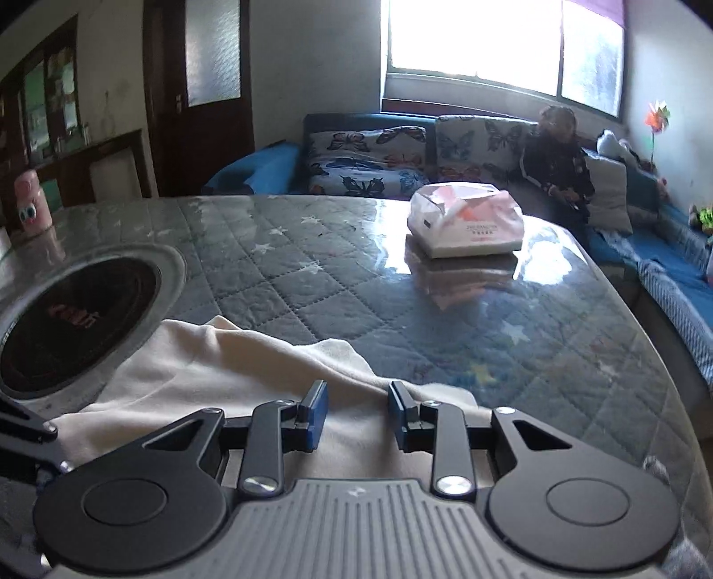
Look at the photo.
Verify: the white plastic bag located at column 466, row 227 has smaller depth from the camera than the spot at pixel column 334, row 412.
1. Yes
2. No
2
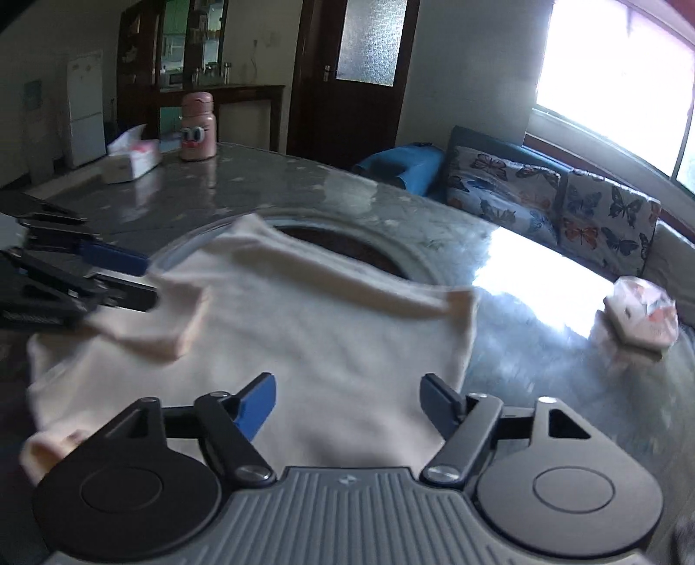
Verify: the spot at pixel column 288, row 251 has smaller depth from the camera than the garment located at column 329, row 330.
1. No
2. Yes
1
